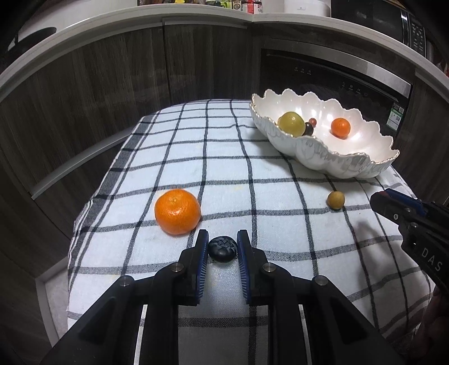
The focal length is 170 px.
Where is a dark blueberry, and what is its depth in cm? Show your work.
Location: (222, 248)
Endpoints: (222, 235), (222, 262)
Size in pixels = 262 - 235 = 27 px
Actual size ~ 1.9 cm
Distance from the camera = focal length * actual size / size in pixels = 170 * 1.9 / 27 = 12.0 cm
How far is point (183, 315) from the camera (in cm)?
10.8
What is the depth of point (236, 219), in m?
0.177
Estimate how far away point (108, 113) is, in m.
0.384
